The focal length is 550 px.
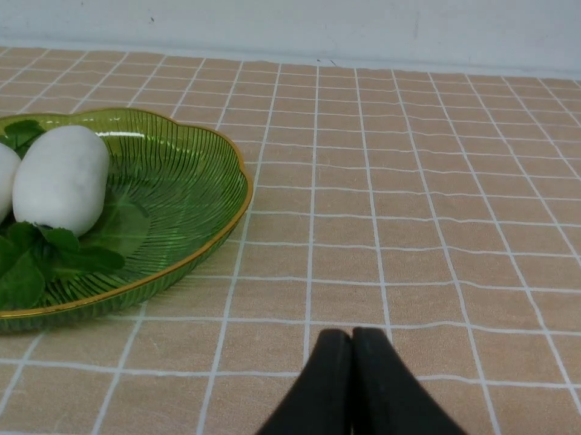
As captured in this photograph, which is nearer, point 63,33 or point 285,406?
point 285,406

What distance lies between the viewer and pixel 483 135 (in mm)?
527

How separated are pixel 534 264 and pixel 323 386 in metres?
0.315

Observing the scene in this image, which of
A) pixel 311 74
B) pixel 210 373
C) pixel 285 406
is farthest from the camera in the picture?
pixel 311 74

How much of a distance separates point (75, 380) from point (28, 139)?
0.695 ft

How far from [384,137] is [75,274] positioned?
0.302 meters

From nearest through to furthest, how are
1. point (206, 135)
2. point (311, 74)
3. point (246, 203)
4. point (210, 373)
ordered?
point (210, 373) → point (246, 203) → point (206, 135) → point (311, 74)

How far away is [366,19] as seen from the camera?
0.670 meters

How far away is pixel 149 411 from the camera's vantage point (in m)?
0.264

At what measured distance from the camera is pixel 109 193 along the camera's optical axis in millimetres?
422

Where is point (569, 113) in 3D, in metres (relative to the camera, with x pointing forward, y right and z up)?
(0.579, 0.303, 0.114)

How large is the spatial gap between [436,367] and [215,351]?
0.387 feet

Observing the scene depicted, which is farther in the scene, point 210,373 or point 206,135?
point 206,135

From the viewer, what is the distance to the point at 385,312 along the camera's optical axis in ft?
1.052

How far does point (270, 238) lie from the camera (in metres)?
0.380

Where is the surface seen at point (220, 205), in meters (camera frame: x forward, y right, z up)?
(0.384, -0.048, 0.008)

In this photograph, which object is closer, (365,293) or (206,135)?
(365,293)

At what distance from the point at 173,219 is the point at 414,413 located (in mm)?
331

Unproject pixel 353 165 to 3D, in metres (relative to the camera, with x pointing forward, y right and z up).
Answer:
(0.471, 0.054, 0.045)

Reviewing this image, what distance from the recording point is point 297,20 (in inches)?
26.85

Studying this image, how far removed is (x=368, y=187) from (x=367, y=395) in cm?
36.1

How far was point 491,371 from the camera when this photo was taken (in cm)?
28.5

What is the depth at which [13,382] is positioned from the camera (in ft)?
0.913
